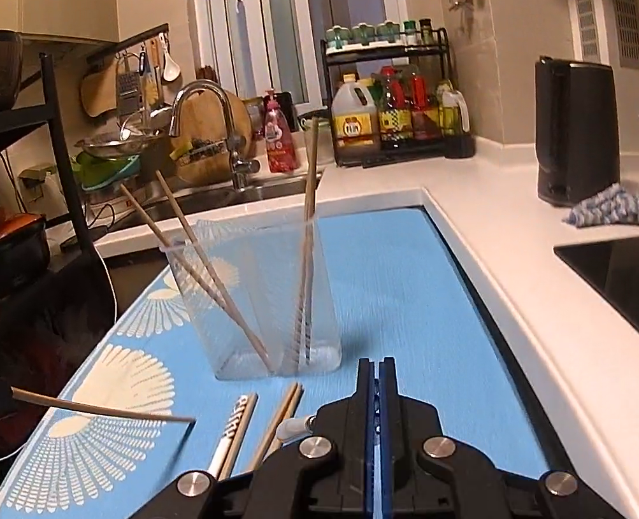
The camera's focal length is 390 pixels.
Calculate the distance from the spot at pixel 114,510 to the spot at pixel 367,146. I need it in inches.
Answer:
Around 42.7 inches
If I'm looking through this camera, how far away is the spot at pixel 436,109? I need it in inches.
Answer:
Around 43.8 inches
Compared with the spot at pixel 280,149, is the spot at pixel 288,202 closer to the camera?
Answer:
Yes
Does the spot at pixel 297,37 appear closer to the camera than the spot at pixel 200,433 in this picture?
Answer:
No
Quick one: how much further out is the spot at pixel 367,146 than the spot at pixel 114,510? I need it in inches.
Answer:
Around 34.9 inches
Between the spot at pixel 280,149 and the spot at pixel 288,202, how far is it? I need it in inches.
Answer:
Around 18.3 inches
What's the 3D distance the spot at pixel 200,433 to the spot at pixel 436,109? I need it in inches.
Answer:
Around 43.6 inches
